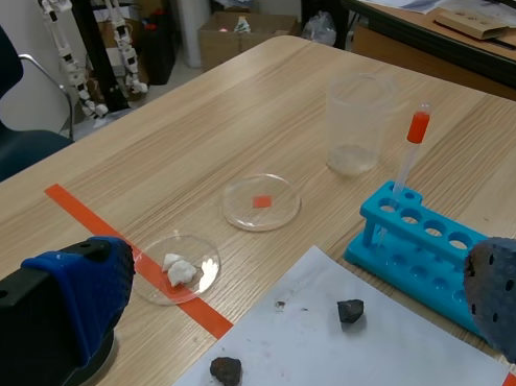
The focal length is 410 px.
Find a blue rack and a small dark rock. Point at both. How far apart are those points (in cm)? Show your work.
Blue rack: pixel (439, 250), depth ~ 32.6 cm
Small dark rock: pixel (225, 368), depth ~ 32.9 cm
Gap in the image plane ~ 19.5 cm
Depth gap = 32.9 - 32.6 = 0.3 cm
Distance = sqrt(gap in the image plane**2 + depth gap**2) = sqrt(19.5**2 + 0.3**2) = 19.5 cm
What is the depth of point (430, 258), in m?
0.393
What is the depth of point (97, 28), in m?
1.766
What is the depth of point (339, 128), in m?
0.461
